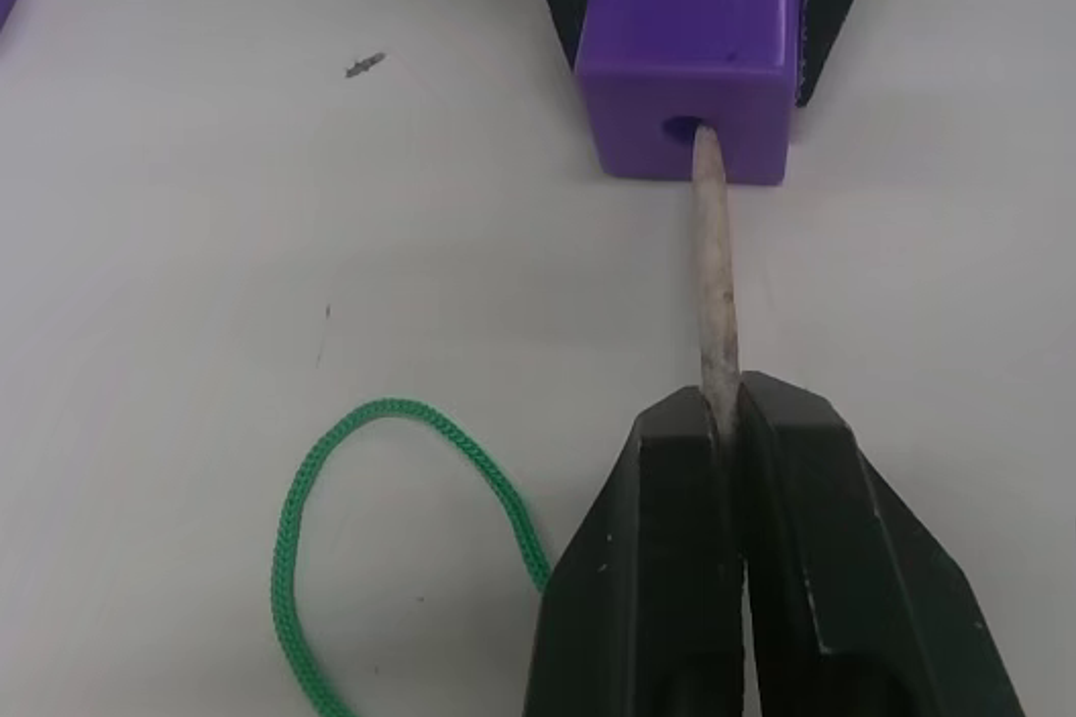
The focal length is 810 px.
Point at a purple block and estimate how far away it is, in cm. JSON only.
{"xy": [689, 25], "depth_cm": 11.0}
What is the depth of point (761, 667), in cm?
7.2
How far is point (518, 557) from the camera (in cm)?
11.1
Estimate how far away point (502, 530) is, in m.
0.113
